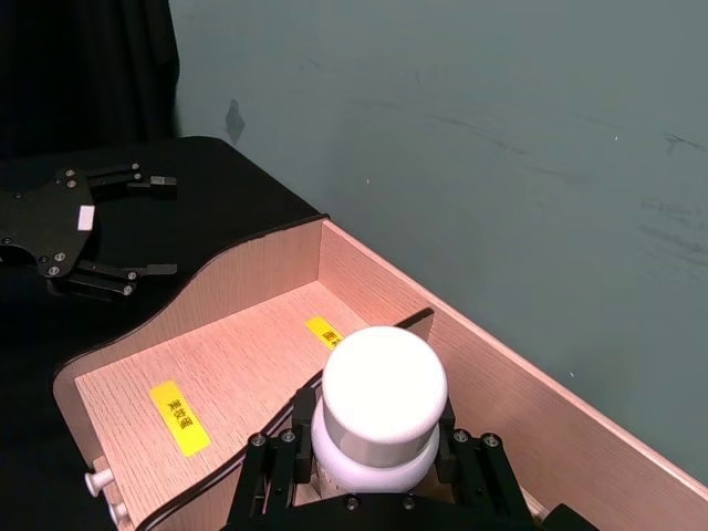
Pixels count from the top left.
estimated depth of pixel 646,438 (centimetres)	34.6
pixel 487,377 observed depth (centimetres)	23.3
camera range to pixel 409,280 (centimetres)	26.4
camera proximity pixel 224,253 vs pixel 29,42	pixel 224,253
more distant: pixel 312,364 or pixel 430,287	pixel 430,287
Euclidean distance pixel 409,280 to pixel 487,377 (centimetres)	7.1
